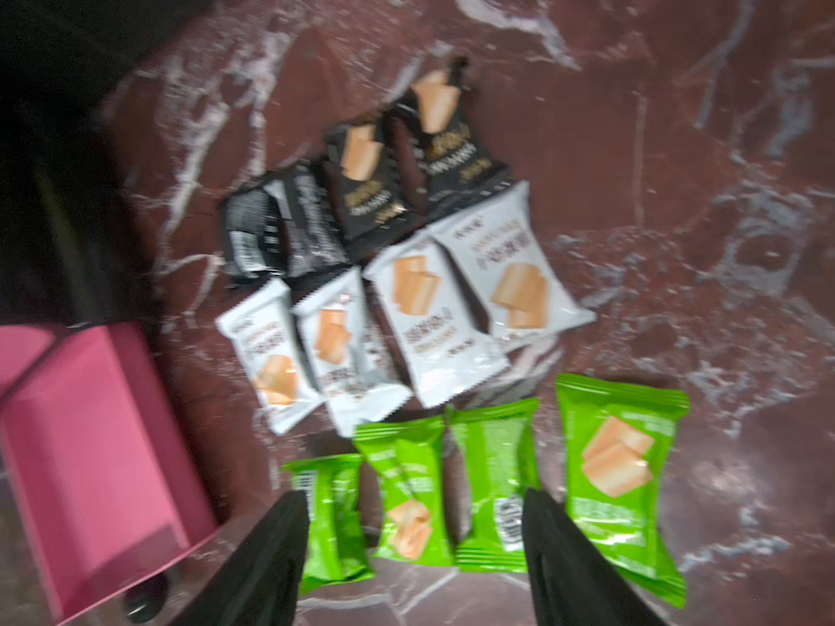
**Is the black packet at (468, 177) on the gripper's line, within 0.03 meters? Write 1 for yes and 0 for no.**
0

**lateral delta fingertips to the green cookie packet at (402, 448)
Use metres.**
Left 0.007 meters

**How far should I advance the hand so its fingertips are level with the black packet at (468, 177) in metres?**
0.130 meters

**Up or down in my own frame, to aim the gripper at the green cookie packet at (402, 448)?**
Down

